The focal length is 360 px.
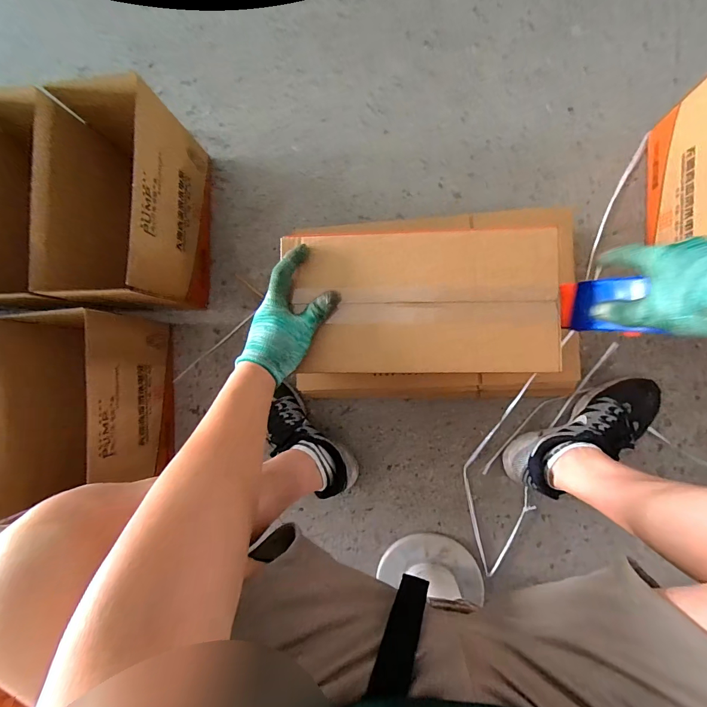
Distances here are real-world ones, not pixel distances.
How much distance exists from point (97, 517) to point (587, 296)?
582 millimetres

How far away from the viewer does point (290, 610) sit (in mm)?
334

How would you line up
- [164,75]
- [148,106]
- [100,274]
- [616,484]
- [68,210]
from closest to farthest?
[616,484] → [148,106] → [68,210] → [100,274] → [164,75]

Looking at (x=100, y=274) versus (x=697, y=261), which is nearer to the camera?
(x=697, y=261)

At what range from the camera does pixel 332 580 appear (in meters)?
0.40

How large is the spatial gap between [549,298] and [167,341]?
2.350 feet

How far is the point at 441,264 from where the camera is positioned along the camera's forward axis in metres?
0.43

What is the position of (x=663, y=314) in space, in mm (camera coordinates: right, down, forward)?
(289, -37, 333)

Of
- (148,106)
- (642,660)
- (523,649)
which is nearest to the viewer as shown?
(642,660)

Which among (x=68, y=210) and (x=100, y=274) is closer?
(x=68, y=210)

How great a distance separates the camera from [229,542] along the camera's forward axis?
0.27 m

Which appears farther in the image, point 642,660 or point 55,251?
point 55,251

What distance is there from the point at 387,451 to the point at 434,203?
1.665 ft

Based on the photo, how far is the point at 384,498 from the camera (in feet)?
2.34

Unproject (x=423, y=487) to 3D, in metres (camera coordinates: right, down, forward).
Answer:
(0.138, 0.265, 0.702)

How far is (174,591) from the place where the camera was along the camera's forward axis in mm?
231

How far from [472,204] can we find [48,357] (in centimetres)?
91.6

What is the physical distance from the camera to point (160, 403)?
2.388 feet

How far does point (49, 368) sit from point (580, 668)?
958 millimetres

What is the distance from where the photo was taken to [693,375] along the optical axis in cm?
64.9

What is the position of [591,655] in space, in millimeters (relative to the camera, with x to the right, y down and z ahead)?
(217, 276, 325)

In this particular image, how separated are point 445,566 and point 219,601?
1.816 ft

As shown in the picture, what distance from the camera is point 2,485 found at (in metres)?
0.60
